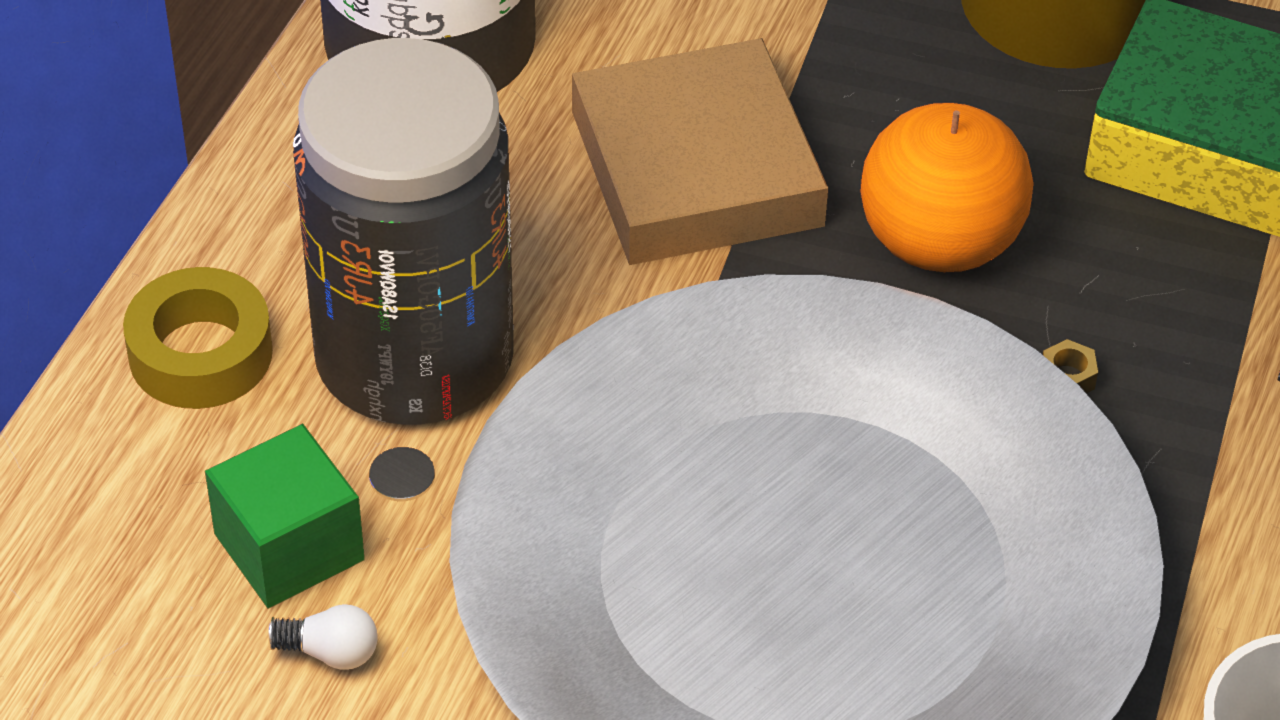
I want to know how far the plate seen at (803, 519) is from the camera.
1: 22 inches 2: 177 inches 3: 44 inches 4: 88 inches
3
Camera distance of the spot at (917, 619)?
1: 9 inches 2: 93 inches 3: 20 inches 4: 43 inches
4
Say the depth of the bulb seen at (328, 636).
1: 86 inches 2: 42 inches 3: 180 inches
2
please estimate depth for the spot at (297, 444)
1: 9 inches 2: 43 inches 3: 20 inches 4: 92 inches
2
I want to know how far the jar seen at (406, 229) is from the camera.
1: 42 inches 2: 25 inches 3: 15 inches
1
